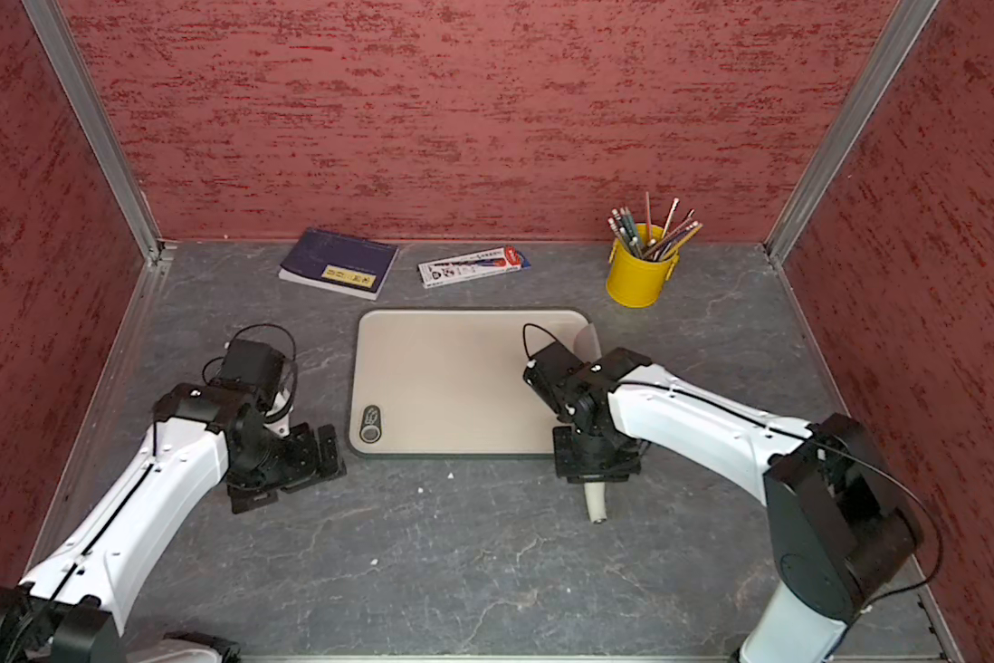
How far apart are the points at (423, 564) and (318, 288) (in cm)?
51.3
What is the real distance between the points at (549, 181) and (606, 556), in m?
0.622
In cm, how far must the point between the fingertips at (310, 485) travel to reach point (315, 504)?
10.2
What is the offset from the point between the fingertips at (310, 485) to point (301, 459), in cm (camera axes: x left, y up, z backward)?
-0.7, 5.3, 8.8
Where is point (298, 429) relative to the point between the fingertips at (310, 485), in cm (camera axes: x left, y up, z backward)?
0.1, 8.3, 7.1
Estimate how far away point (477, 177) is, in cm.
114.9
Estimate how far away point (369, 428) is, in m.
0.985
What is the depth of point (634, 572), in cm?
86.1
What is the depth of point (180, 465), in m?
0.531
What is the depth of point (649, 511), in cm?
91.3
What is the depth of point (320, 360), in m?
1.073
